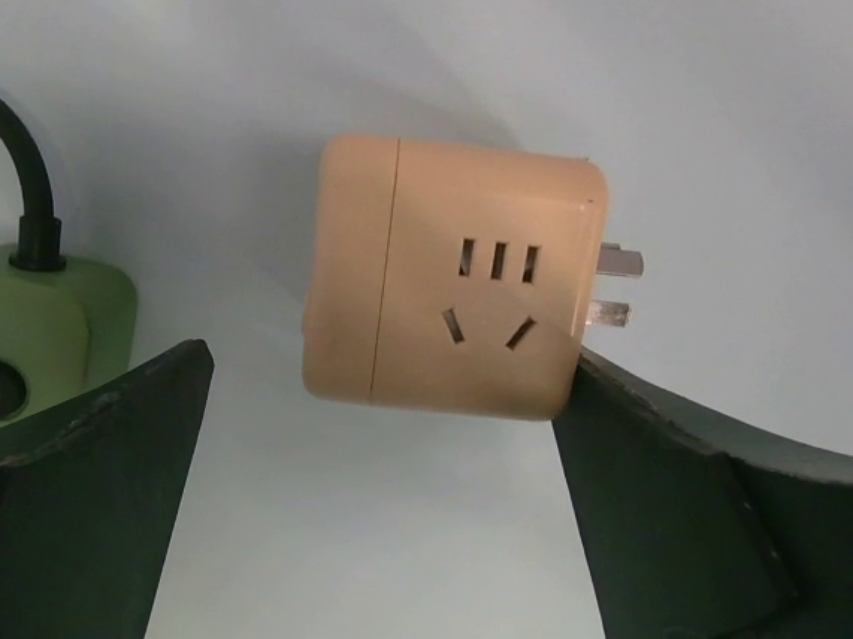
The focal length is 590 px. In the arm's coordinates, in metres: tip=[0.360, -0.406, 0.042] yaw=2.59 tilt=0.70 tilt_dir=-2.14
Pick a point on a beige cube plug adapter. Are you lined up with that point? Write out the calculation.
Beige cube plug adapter: at (459, 254)
Spot straight below the gripper: (367, 345)
Error right in the picture ≈ 0.018 m
Error up in the picture ≈ 0.028 m
Picture right, in the arm's axes = (cos(yaw), sin(yaw)) = (cos(2.59), sin(2.59)) = (-0.852, 0.524)
Picture up, in the arm's axes = (-sin(yaw), cos(yaw)) = (-0.524, -0.852)
Move = error right · picture right + error up · picture up = 0.018 · (-0.852, 0.524) + 0.028 · (-0.524, -0.852) = (-0.030, -0.014) m
Target = tip + move = (0.360, -0.406) + (-0.030, -0.014) = (0.330, -0.420) m
Distance to move = √((-0.030)² + (-0.014)²) = 0.033 m
Lined up (within 0.02 m)? 0.033 ≥ 0.02, so no
